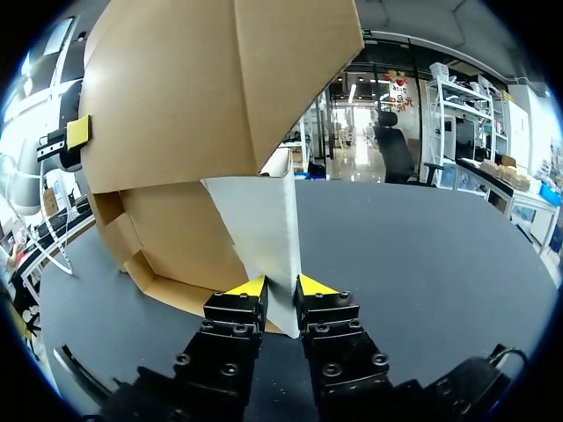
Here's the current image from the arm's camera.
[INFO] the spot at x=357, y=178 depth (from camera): 297 centimetres.
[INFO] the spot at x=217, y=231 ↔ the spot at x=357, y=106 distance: 406 centimetres.
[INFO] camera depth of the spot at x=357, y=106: 318 centimetres.
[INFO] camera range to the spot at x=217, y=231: 14 centimetres.
